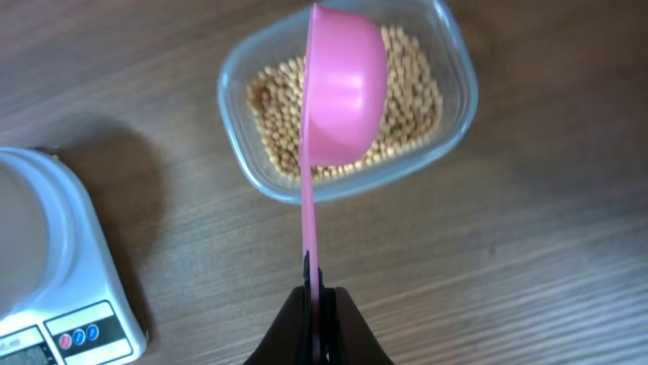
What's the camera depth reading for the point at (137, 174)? The point at (137, 174) sits about 301 millimeters away.
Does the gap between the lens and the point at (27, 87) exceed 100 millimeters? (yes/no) yes
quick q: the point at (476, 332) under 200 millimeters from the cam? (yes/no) no
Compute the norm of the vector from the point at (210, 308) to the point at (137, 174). Close to 140 millimeters.
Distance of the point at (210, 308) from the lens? It's roughly 297 millimeters from the lens.
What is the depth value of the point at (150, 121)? The point at (150, 121) sits about 298 millimeters away.
